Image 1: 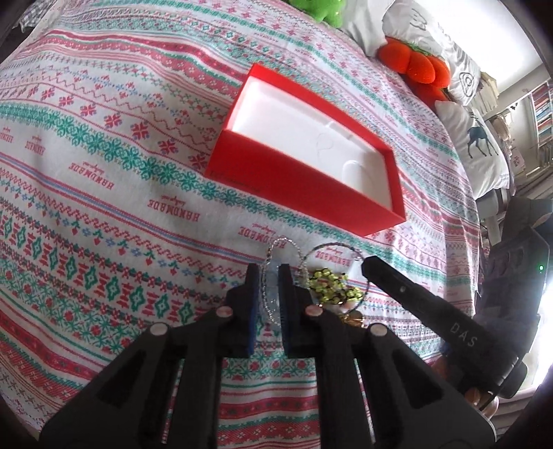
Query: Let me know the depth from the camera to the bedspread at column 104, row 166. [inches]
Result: Roughly 4.7 inches
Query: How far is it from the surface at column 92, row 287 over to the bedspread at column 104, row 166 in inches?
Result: Roughly 3.4 inches
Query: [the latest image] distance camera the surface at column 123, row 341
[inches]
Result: Roughly 3.7 inches
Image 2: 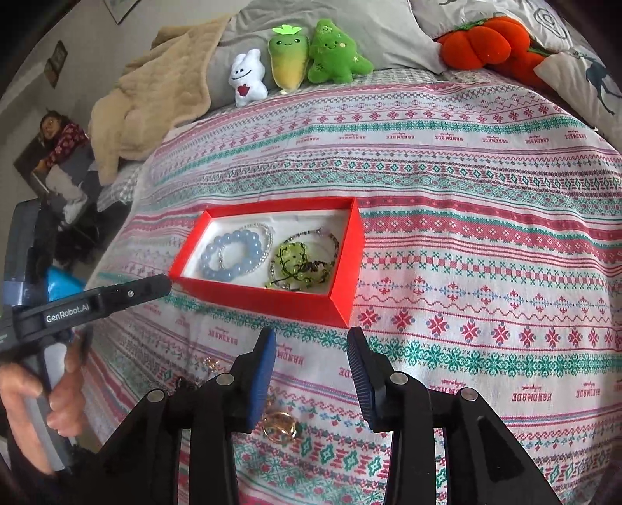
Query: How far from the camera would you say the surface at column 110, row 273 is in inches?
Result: Roughly 14.9 inches
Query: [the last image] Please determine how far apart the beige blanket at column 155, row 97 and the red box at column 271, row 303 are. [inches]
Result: Roughly 42.6 inches
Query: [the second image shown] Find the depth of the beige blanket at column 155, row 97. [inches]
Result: Roughly 25.0 inches
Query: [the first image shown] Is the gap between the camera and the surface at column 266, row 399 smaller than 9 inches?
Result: Yes
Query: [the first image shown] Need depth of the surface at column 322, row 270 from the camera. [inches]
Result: Roughly 7.1 inches
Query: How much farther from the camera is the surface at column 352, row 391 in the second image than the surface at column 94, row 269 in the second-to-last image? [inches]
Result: 2.5 inches
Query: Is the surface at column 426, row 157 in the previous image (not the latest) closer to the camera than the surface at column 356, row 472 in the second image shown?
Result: No
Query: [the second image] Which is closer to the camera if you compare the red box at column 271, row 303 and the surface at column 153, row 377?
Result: The red box at column 271, row 303
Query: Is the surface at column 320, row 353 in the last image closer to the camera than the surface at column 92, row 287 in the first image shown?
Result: No
